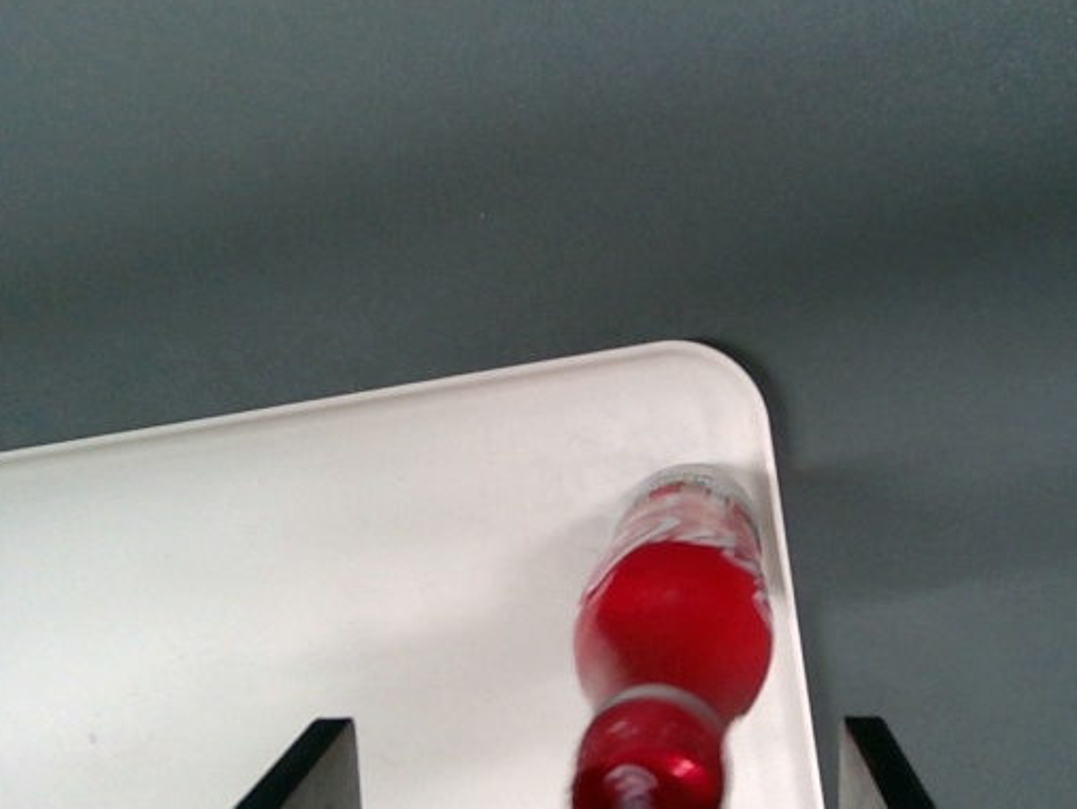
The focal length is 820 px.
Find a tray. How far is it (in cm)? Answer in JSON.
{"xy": [186, 590], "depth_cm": 33.5}
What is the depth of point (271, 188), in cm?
30.7
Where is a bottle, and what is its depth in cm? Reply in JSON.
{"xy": [671, 626], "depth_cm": 18.7}
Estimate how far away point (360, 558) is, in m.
0.327
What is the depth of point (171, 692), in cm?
34.3
